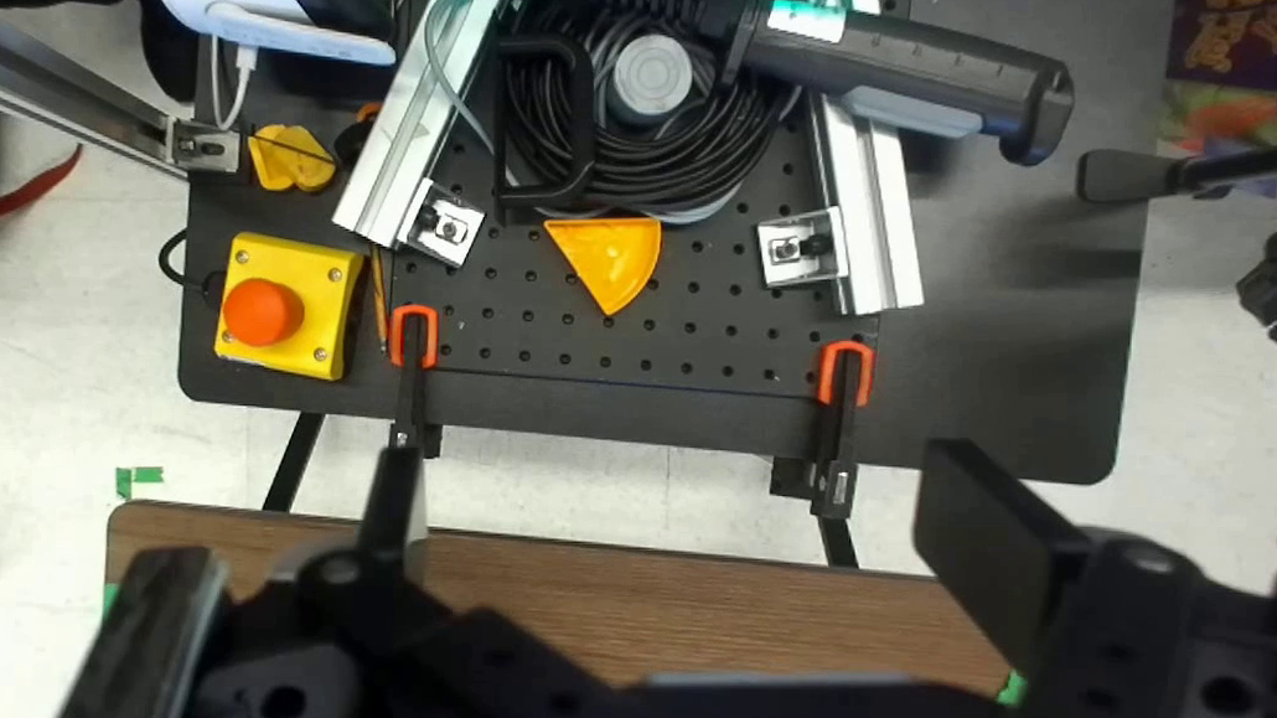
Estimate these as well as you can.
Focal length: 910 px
- What does the emergency stop measure across? No need to be exact. Spell it out.
- Three inches.
- From the camera, how far is the emergency stop? No need to be exact. Spell it out.
- Twenty-two inches.
